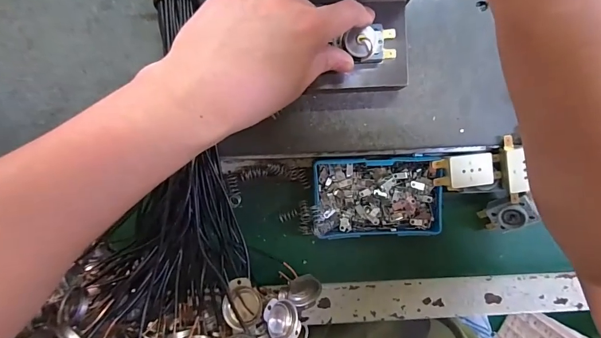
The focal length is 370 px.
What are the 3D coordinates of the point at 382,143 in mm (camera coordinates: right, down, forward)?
(70, -22, 316)

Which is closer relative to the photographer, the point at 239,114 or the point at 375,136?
the point at 239,114

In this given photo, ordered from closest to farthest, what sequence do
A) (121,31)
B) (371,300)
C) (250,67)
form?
1. (250,67)
2. (121,31)
3. (371,300)

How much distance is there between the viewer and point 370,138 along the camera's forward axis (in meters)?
0.315

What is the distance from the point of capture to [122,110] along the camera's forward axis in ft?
0.611

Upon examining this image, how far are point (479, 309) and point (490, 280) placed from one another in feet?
0.098

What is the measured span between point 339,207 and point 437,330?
17.9 cm

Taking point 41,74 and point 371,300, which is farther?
point 371,300

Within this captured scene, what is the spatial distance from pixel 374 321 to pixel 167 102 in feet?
0.941

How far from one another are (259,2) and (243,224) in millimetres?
202

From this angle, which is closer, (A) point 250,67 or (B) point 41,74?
(A) point 250,67

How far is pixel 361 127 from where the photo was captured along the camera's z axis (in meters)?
0.314

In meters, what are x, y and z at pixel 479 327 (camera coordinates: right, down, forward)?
(0.231, 0.204, 0.472)

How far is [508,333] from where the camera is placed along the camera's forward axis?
40.62 inches

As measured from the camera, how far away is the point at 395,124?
0.316 m

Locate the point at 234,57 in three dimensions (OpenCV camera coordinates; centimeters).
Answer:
(-3.6, -6.1, 20.0)

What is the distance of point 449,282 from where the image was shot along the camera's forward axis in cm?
35.7

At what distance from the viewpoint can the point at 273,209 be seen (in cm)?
34.7

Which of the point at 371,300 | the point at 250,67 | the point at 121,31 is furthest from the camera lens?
the point at 371,300

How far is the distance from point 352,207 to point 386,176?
1.66 inches

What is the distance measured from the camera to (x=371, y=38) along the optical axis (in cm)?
27.2

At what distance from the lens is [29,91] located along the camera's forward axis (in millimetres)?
303

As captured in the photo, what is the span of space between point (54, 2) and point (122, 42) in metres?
0.063
